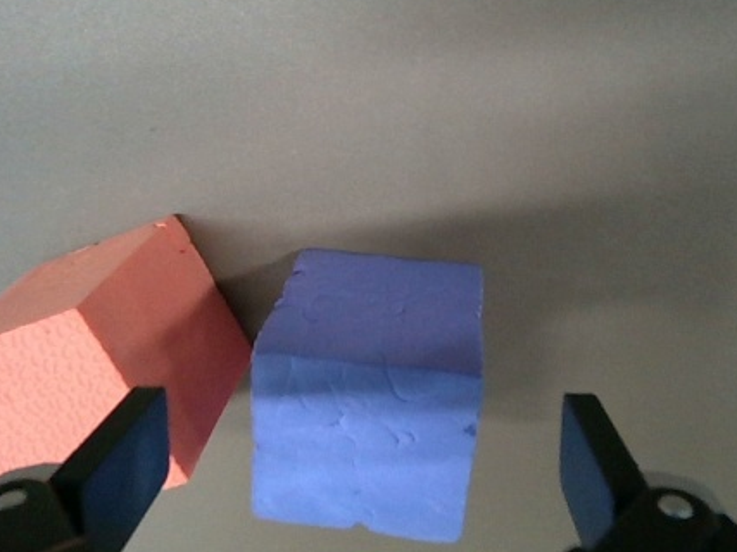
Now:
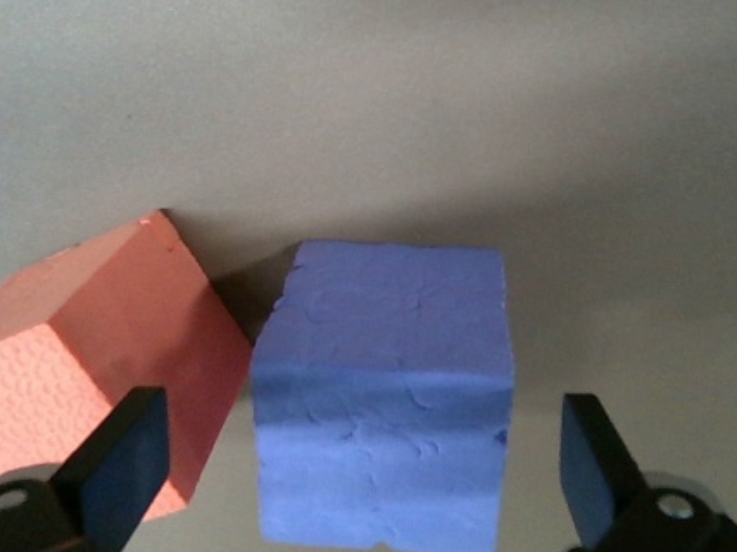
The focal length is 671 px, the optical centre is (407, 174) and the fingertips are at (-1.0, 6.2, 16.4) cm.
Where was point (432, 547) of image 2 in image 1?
[405, 530]
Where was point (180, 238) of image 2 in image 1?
[191, 242]
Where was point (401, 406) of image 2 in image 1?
[383, 398]
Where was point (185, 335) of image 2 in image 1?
[194, 328]
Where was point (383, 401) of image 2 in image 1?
[368, 393]
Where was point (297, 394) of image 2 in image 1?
[292, 384]
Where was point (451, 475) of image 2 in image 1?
[425, 463]
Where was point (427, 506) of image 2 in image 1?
[402, 491]
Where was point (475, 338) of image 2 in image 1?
[452, 341]
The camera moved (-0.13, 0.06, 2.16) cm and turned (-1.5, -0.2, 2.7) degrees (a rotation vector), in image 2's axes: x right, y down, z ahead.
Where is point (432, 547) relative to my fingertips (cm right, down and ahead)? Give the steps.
In image 1: (405, 530)
Lens distortion: small
Without the rotation = (405, 530) rotated by (1.5, 0.2, -2.7) degrees = (423, 507)
Disparity in y = 507 - 547 = -40 px
Pixels from centre = 507 - 174 = 333 px
Depth = (focal length · move down - pixels from centre · move ahead) / disparity = (671 · 0.06 - 333 · 2.16) / (-40) = (40.26 - 719.28) / (-40) = -679.02 / (-40) = 17.0 cm
Right of the camera = (x - centre x) · depth / focal length = (432 - 407) · 17.0 / 671 = 0.6 cm
Down from the camera = (y - centre y) · depth / focal length = (547 - 174) · 17.0 / 671 = 9.5 cm
Offset = (right, down, depth) - fingertips = (0.6, 9.5, 17.0) - (-1.0, 6.2, 16.4) = (1.6, 3.3, 0.6) cm
If I closed now, would that point be between the fingertips? no
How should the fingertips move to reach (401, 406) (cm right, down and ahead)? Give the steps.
In image 1: (383, 398)
Lens distortion: small
Without the rotation = (383, 398) rotated by (1.5, 0.2, -2.7) degrees = (396, 379)
Disparity in y = 379 - 406 = -27 px
Pixels from centre = 379 - 174 = 205 px
Depth = (focal length · move down - pixels from centre · move ahead) / disparity = (671 · 0.06 - 205 · 2.16) / (-27) = (40.26 - 442.8) / (-27) = -402.54 / (-27) = 14.9 cm
Right of the camera = (x - centre x) · depth / focal length = (401 - 407) · 14.9 / 671 = -0.1 cm
Down from the camera = (y - centre y) · depth / focal length = (406 - 174) · 14.9 / 671 = 5.2 cm
Offset = (right, down, depth) - fingertips = (-0.1, 5.2, 14.9) - (-1.0, 6.2, 16.4) = (0.9, -1.0, -1.5) cm
If I closed now, would that point be between the fingertips? maybe
